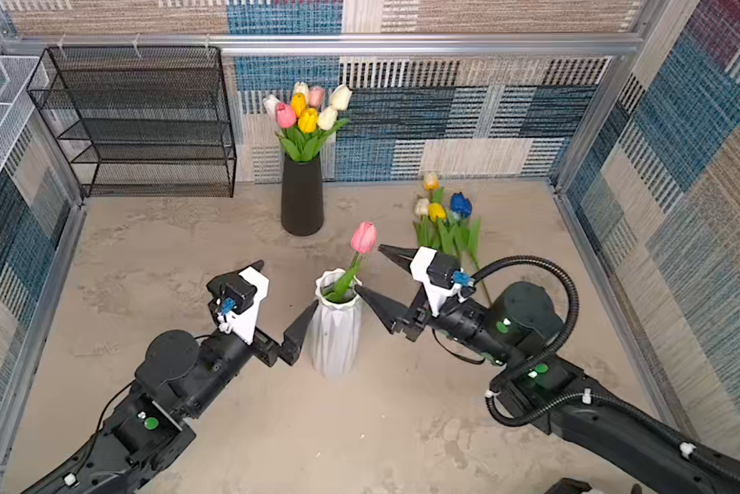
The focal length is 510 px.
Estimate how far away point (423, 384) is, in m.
0.934
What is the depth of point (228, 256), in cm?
110.8
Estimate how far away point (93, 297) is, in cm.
104.3
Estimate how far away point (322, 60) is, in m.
1.034
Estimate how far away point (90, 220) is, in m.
1.178
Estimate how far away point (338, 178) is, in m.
1.274
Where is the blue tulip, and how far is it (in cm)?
(460, 204), 113.6 cm
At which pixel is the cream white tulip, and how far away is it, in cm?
(341, 95), 93.1 cm
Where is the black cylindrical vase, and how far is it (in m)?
(302, 204), 1.124 m
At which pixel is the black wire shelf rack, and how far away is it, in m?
(132, 121), 1.131 m
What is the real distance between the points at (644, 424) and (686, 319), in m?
0.511
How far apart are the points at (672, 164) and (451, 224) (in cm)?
41.0
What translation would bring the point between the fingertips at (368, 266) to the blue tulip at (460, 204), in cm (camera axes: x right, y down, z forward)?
26.6, -11.1, 45.2
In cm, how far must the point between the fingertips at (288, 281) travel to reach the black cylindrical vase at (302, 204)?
45.6
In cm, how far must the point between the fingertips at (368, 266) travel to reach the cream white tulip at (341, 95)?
38.9
